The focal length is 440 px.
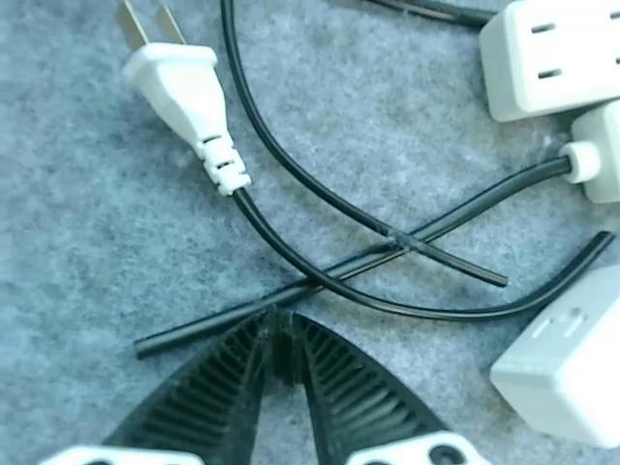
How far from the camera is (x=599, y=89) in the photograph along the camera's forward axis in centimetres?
11.6

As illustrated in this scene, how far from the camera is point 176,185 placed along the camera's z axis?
119 millimetres

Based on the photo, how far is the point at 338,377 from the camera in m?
0.093

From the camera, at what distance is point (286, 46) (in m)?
0.128

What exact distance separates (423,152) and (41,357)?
0.383 ft

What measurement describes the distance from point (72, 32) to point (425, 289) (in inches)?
4.77

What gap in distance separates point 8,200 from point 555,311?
14.8 centimetres

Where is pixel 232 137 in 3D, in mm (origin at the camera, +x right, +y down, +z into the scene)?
(-25, -27, 123)

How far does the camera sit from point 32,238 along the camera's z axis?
0.372ft

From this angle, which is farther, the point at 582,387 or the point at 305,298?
the point at 305,298

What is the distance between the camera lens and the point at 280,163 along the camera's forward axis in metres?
0.121

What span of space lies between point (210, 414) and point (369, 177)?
0.075 m

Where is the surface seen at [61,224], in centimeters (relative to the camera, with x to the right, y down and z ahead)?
(-6.8, -0.2, 11.5)

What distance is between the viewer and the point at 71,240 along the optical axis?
0.114 metres

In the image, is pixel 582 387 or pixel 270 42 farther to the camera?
pixel 270 42

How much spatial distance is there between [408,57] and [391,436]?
0.105 m

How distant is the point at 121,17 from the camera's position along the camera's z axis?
4.50 inches

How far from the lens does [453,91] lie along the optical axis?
0.133 m

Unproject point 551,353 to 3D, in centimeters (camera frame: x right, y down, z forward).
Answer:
(5.5, 2.9, 10.4)

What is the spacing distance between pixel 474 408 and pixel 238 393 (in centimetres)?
6.9

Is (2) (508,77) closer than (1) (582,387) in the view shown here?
No
